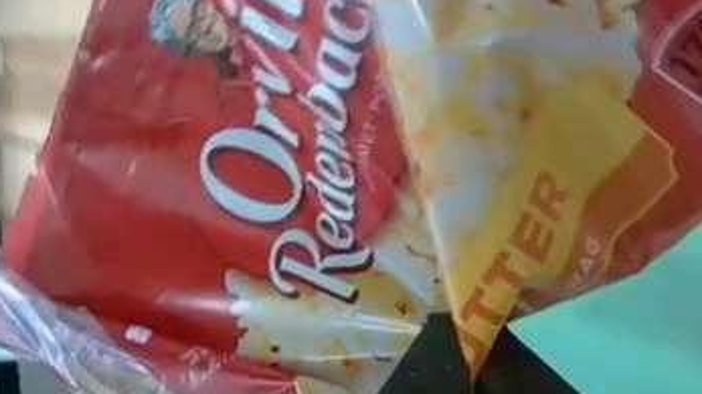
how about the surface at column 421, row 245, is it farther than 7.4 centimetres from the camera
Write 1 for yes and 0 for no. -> 1
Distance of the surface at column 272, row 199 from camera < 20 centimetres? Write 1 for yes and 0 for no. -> 1
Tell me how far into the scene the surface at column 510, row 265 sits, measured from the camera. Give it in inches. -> 3.6 inches.
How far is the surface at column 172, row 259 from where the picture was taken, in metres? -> 0.128 metres.
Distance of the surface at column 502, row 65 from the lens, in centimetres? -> 9.4 centimetres.
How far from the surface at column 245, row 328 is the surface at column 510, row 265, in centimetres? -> 5.5 centimetres.
